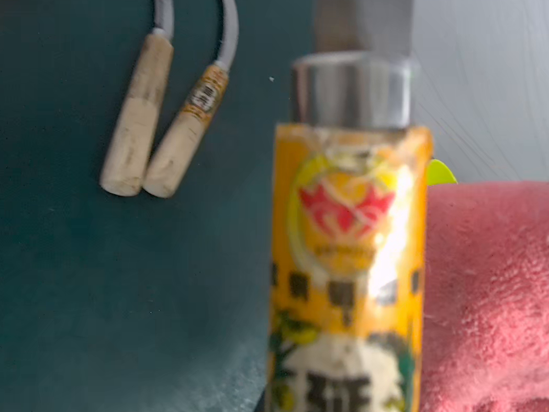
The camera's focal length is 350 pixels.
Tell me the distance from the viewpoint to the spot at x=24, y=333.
Somewhere near 214 mm.

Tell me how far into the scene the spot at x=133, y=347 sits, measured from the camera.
241 mm from the camera.

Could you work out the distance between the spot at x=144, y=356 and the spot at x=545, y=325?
The distance is about 226 mm.

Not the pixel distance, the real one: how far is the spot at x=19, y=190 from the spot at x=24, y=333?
Just about 74 mm.

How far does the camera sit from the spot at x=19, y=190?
Estimated at 229 mm.

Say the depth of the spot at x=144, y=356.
The depth is 244 mm.

